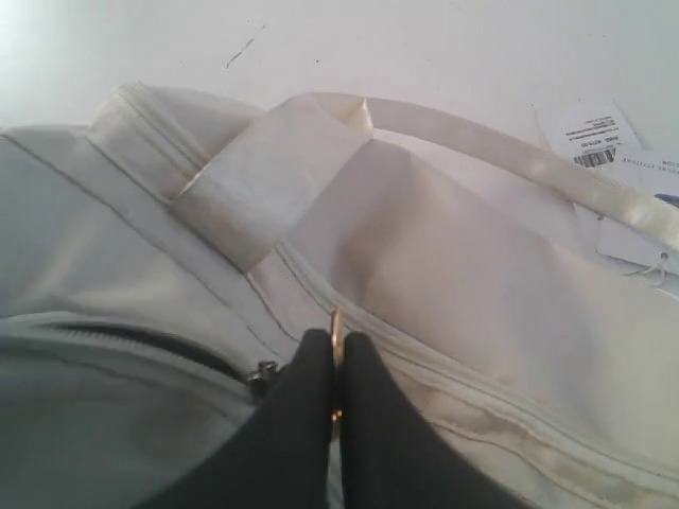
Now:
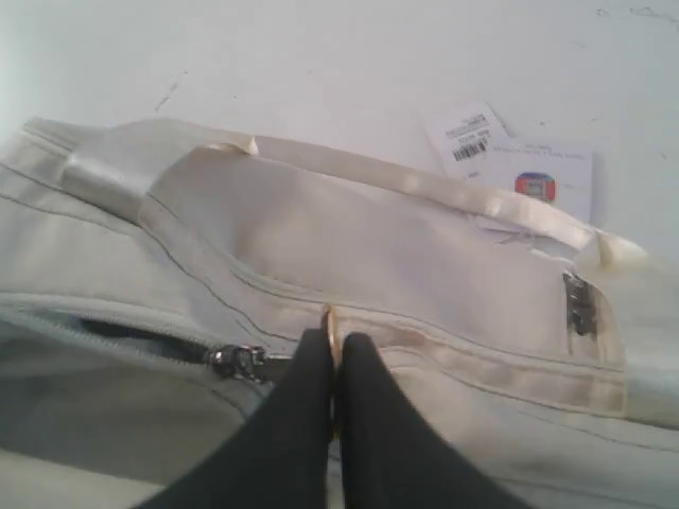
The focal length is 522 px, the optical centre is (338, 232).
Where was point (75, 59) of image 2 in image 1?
out of view
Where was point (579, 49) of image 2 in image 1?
out of view
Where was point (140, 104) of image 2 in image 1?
[209, 57]
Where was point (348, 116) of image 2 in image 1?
[449, 99]
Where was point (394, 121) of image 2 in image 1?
[503, 112]
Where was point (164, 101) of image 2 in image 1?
[237, 57]
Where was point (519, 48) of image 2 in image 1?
[663, 44]
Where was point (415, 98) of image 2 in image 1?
[531, 87]
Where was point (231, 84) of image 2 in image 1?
[316, 46]
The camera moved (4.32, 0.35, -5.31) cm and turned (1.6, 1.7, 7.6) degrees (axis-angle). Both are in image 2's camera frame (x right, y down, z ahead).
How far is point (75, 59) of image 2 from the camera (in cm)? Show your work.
In image 1: out of view, so can't triangulate
Depth by eye ≈ 45.8 cm
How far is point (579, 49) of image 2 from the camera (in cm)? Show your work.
In image 1: out of view, so can't triangulate
Depth by eye ≈ 38.7 cm
